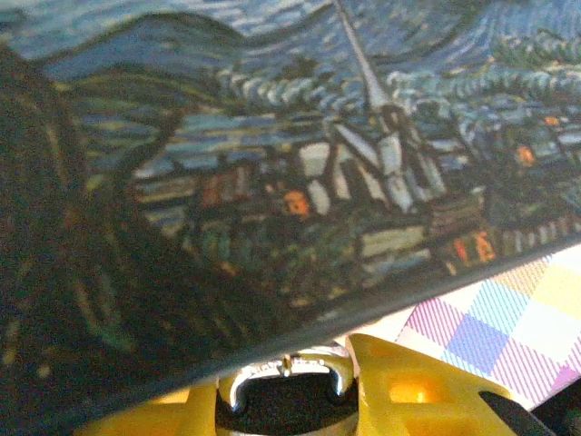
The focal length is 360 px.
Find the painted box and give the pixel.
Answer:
(273, 182)

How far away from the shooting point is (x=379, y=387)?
0.202 ft

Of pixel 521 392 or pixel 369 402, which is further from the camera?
pixel 521 392

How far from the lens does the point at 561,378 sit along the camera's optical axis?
2.071 ft

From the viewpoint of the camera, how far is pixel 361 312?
0.049 m

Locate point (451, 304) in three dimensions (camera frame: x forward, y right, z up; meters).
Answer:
(0.762, 0.358, -0.184)

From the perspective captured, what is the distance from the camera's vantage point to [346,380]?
62mm

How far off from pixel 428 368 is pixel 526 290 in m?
0.806

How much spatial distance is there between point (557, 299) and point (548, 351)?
0.338ft

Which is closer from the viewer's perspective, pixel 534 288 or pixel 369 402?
pixel 369 402

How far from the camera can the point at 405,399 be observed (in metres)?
0.062

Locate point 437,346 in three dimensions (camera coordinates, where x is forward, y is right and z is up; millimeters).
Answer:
(735, 315, -264)

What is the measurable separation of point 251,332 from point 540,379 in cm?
80.8

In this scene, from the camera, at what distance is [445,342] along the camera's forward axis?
0.733 metres

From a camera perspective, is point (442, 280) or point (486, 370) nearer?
point (442, 280)

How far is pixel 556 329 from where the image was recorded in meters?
0.667

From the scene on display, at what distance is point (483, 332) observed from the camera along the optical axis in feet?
2.339

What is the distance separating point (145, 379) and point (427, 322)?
818mm
